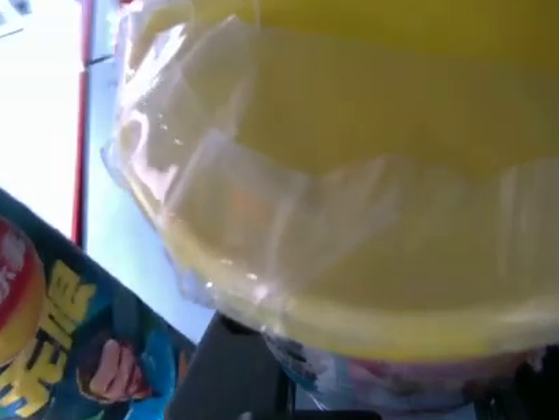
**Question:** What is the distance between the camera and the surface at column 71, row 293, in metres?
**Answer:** Looks like 0.17 metres.

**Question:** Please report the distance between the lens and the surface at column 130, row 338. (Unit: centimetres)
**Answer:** Close to 20 centimetres.

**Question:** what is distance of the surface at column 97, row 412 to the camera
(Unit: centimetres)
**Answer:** Its depth is about 18 centimetres.

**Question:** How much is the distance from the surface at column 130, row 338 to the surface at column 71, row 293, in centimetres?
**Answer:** The distance is about 4 centimetres.

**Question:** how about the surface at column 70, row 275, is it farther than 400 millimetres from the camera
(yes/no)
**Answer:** No

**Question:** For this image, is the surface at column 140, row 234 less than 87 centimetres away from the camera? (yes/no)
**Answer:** Yes

